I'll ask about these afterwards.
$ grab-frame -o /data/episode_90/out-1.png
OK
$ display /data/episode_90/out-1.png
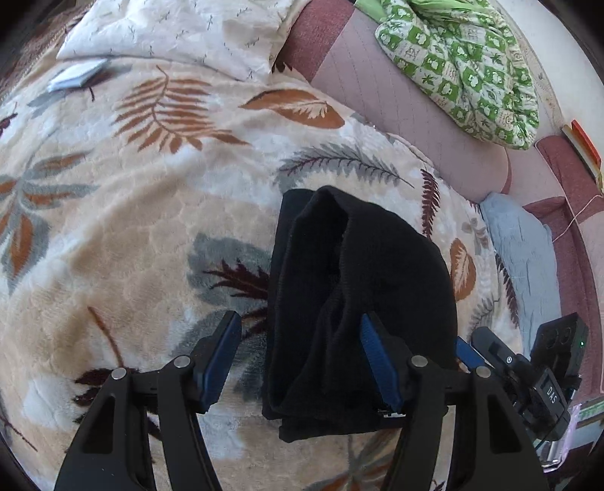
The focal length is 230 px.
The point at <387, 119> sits 40 centimeters from the camera.
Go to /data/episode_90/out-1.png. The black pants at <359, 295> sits 12 centimeters from the camera.
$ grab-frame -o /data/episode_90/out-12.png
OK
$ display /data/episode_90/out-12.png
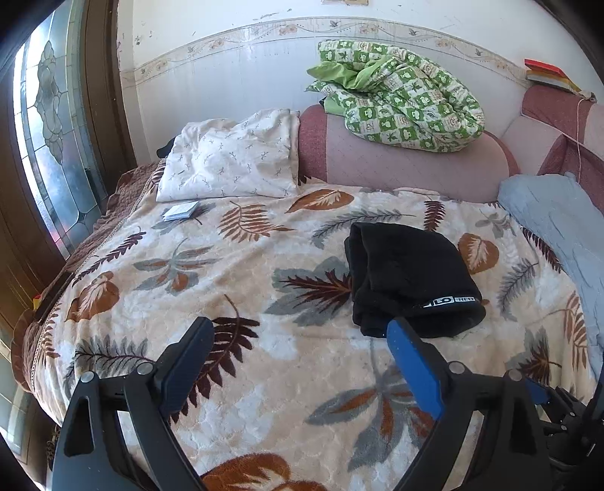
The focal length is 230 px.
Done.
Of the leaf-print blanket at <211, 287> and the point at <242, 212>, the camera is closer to the leaf-print blanket at <211, 287>.
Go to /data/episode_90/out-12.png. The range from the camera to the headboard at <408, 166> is 57 centimeters.
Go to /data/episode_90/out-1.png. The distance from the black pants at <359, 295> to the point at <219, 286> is 9 centimeters.
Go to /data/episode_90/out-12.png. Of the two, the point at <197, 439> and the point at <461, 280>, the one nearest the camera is the point at <197, 439>.
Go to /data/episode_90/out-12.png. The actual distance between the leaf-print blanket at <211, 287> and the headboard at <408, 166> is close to 58 centimeters.
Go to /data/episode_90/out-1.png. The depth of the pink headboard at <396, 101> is 36 centimeters.
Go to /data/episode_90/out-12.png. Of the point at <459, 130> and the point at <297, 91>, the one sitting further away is the point at <297, 91>.
